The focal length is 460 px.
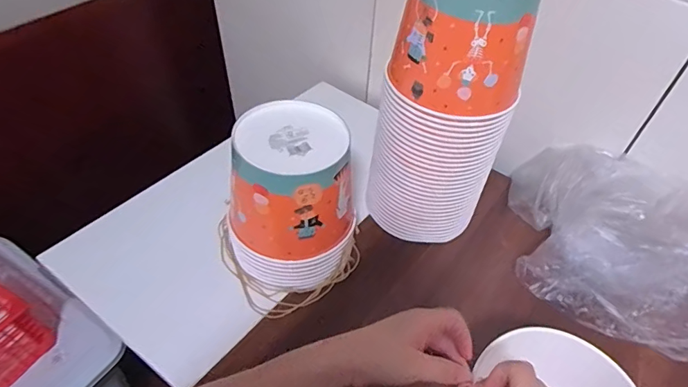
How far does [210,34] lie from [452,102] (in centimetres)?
88.2

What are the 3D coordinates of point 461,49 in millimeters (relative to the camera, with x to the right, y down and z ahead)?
(120, -146, 457)

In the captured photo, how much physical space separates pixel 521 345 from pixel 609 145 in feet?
1.337

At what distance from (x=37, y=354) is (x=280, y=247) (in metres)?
0.618

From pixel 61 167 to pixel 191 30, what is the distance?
1.484ft

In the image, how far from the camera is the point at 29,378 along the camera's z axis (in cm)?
85.3

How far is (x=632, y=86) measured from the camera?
0.618 meters

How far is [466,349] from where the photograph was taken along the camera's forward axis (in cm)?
39.4

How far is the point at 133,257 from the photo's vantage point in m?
0.703

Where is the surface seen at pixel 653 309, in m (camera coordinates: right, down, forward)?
(0.395, 0.148, 0.558)

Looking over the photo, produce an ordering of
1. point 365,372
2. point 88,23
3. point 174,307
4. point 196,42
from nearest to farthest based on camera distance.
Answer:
point 365,372 < point 174,307 < point 88,23 < point 196,42

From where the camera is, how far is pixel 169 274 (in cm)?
73.9

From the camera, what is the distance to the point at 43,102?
1.014 meters

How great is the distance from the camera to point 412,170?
594 mm

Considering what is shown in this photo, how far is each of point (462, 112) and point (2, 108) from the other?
92.2 cm

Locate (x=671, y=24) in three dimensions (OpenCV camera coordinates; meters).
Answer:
(0.405, -0.210, 0.543)

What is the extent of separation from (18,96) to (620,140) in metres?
1.109

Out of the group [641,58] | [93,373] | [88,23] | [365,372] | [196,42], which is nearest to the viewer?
[365,372]

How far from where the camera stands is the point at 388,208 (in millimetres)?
647

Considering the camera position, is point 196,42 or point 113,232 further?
point 196,42

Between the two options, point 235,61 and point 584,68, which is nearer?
point 584,68

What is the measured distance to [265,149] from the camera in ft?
1.697

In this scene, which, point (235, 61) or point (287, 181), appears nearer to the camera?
point (287, 181)
